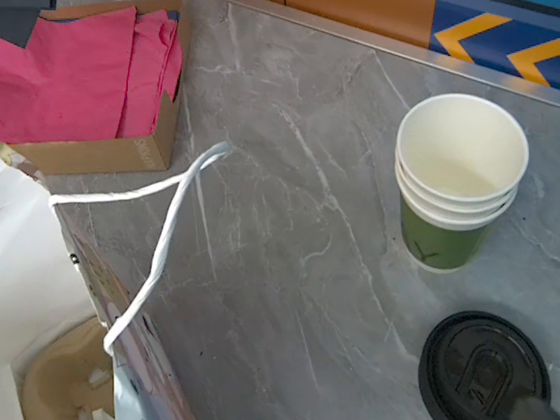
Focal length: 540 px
If I'm looking through this camera, how far away is the surface at [231, 30] in inches?
Answer: Looks like 27.1 in.
What's the z-distance of the surface at [32, 254] from the camera in inches?
Answer: Maybe 14.3 in.
How far from the camera would you say the loose black lid @ [481, 379] is in inches?
Answer: Around 17.0 in.
Tell me: the surface at [201, 109] or the surface at [556, 271], which is nearer the camera?
Answer: That would be the surface at [556, 271].
I'd like to know the distance between the surface at [383, 129] and the loose black lid @ [481, 379]. Report lengths in inches.
Answer: That's roughly 10.0 in.
